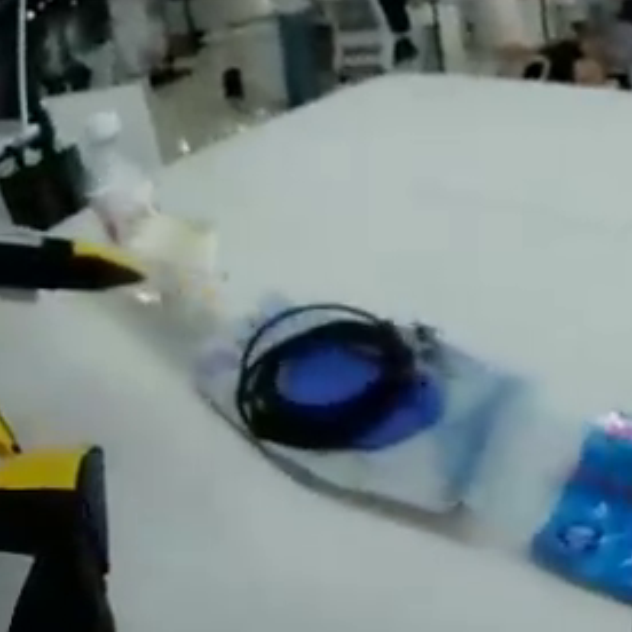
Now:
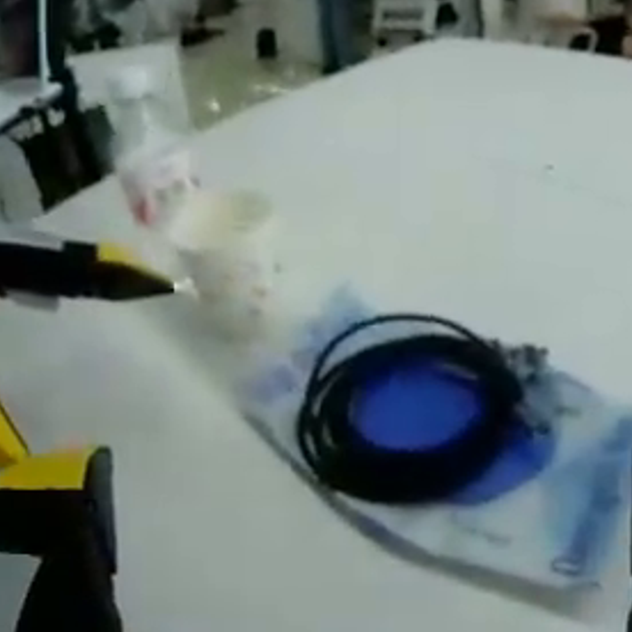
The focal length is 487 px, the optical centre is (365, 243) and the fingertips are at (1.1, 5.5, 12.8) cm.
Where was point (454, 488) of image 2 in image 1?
[358, 435]
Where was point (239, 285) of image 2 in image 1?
[192, 289]
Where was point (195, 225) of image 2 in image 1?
[158, 240]
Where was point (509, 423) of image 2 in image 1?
[401, 383]
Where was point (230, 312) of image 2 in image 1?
[185, 313]
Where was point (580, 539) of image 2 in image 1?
[460, 473]
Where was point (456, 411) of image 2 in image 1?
[360, 376]
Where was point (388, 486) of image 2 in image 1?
[306, 436]
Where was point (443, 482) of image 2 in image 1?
[349, 430]
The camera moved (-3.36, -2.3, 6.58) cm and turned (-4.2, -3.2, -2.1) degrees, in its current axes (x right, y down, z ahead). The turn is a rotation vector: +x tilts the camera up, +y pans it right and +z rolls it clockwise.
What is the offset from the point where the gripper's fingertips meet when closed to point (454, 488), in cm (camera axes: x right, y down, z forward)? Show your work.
In image 1: (358, 435)
Lens distortion: too large to triangulate
Depth ≈ 19.9 cm
Right of the camera ≈ 4.0 cm
Down from the camera ≈ 11.2 cm
From the fingertips = (right, down, depth) − fingertips = (4.0, 11.2, 19.9) − (1.1, 5.5, 12.8) = (2.9, 5.7, 7.1) cm
Between the fingers? no
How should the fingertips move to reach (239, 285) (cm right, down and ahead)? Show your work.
In image 1: (192, 289)
Lens distortion: small
With the camera's turn undone = (192, 289) rotated by (4.2, 3.2, 2.1) degrees = (222, 247)
Shift in y = 247 − 285 = -38 px
Pixels from centre = 247 − 243 = 4 px
Depth = (focal length × move down − pixels from centre × move ahead) / shift = (487 × (-2.3) − 4 × 6.58) / (-38) = (-1120.1 − 26.32) / (-38) = -1146.42 / (-38) = 30.2 cm
Right of the camera ≈ -8.1 cm
Down from the camera ≈ 2.6 cm
From the fingertips = (right, down, depth) − fingertips = (-8.1, 2.6, 30.2) − (1.1, 5.5, 12.8) = (-9.2, -2.9, 17.4) cm
Between the fingers? no
